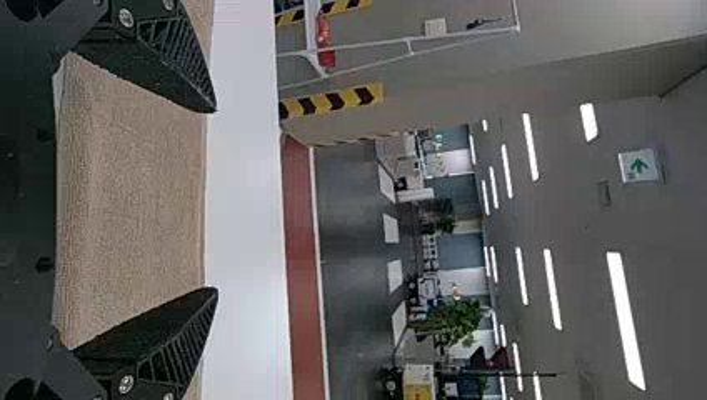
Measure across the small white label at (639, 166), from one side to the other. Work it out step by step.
Actual size ~ 22.4 cm
Opposite edges: (638, 151), (641, 181)
Apparent size = sqrt((641 - 638)**2 + (181 - 151)**2) = 30 px
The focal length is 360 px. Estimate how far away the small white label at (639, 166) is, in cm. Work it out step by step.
Distance = focal length * actual size / apparent size = 360 * 22.4 / 30 = 268.8 cm
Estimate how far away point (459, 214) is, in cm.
985.6
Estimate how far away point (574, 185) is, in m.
4.45
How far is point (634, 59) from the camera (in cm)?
201.3
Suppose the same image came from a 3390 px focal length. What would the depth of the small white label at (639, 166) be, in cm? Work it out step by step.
Distance = focal length * actual size / apparent size = 3390 * 22.4 / 30 = 2531.2 cm
